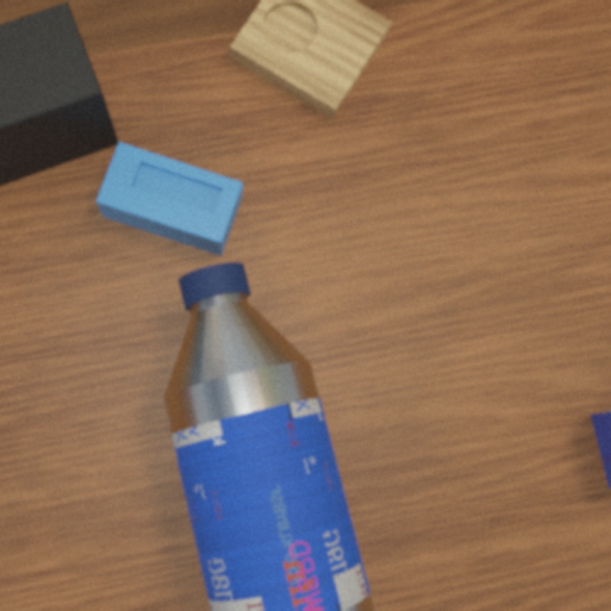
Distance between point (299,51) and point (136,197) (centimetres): 11.2 centimeters
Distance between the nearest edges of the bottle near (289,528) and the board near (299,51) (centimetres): 9.7 centimeters
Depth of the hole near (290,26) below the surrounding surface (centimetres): 0.5 centimeters
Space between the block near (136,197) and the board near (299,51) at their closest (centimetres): 6.0 centimeters
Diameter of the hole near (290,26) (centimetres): 2.8 centimeters
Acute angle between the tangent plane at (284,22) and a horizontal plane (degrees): 0 degrees
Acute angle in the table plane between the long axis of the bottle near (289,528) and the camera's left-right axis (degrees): 76 degrees
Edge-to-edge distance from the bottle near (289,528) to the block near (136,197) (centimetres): 1.4 centimeters
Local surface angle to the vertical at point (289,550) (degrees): 85 degrees
